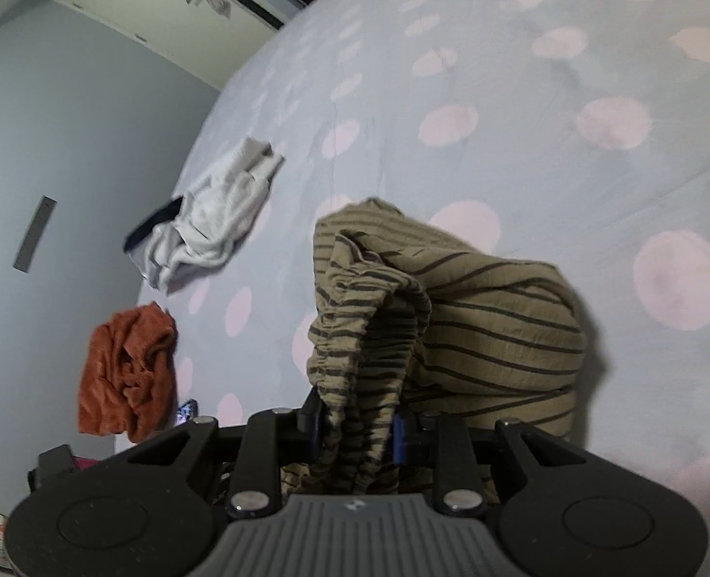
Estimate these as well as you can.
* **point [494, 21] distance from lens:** 37.7 cm.
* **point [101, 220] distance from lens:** 158.8 cm.
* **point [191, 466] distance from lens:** 6.3 cm.
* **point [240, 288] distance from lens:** 51.9 cm.
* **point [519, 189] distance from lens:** 27.5 cm.
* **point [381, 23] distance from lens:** 59.7 cm.
